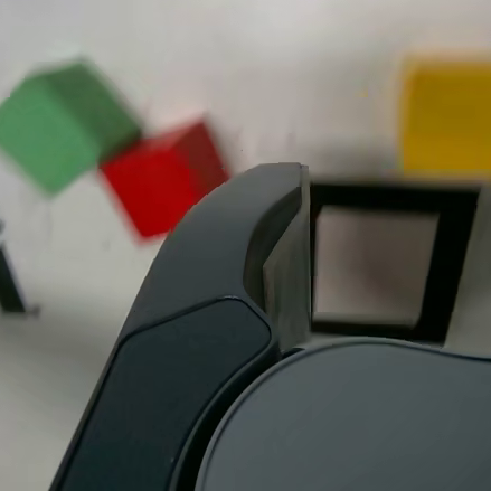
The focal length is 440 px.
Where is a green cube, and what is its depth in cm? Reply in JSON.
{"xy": [62, 122], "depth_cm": 18.0}
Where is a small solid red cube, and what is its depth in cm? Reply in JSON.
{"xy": [158, 178], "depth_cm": 19.1}
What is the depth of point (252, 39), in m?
0.183
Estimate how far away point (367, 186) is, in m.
0.208
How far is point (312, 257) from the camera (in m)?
0.231
